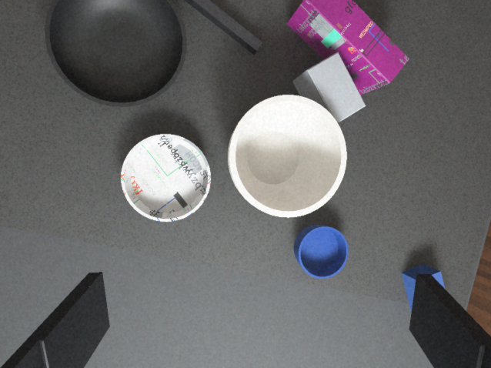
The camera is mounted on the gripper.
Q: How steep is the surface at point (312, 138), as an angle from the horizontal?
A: 63°
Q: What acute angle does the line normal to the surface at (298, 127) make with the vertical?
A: 57°
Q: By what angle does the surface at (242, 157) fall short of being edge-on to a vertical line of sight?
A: 39°
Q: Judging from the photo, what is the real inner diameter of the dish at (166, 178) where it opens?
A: 6.4 cm
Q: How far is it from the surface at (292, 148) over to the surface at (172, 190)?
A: 10.9 cm
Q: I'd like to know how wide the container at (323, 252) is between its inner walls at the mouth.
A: 4.2 cm
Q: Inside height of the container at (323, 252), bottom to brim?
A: 1.4 cm
